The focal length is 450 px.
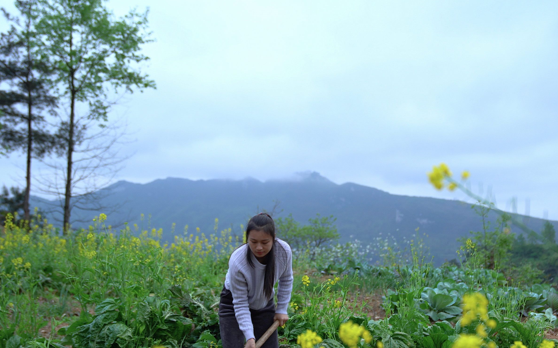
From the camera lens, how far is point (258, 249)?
117 inches

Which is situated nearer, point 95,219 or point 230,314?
point 230,314

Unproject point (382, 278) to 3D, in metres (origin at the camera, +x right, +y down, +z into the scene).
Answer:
(1.43, 1.45, 6.29)

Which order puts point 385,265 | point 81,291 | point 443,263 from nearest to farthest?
point 81,291 → point 385,265 → point 443,263

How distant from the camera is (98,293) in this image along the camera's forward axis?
12.7 feet

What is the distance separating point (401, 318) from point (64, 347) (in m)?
2.79

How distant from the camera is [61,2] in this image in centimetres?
1386

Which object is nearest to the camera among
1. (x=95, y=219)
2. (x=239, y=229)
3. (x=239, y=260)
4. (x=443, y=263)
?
(x=239, y=260)

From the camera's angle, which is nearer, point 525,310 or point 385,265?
point 525,310

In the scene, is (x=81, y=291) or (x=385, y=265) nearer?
(x=81, y=291)

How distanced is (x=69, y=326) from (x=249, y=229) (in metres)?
1.88

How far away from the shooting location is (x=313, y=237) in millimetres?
11185

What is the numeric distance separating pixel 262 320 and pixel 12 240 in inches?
206

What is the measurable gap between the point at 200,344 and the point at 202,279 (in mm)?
1606

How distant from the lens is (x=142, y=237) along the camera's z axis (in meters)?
5.45

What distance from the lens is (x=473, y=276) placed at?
463 cm

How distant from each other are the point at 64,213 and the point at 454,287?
11.8 meters

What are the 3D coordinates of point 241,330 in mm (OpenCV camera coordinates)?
(-261, 1090, 3104)

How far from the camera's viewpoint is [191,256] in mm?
5781

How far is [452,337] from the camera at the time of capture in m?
3.36

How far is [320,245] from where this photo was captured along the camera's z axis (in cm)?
1096

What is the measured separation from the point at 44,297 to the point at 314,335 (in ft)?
15.6

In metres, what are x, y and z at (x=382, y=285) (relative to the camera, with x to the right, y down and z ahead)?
(1.36, 1.49, 6.00)
